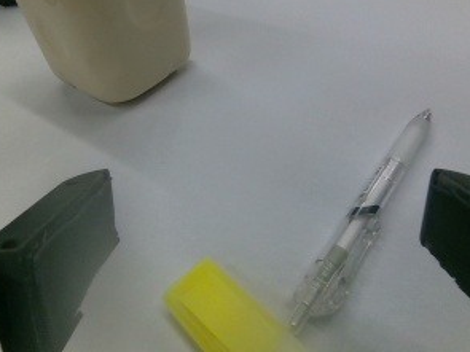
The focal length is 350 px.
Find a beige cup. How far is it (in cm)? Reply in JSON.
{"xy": [104, 15], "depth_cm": 18.0}
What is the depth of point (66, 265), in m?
0.07
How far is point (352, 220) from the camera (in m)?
0.15
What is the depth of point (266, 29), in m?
0.29
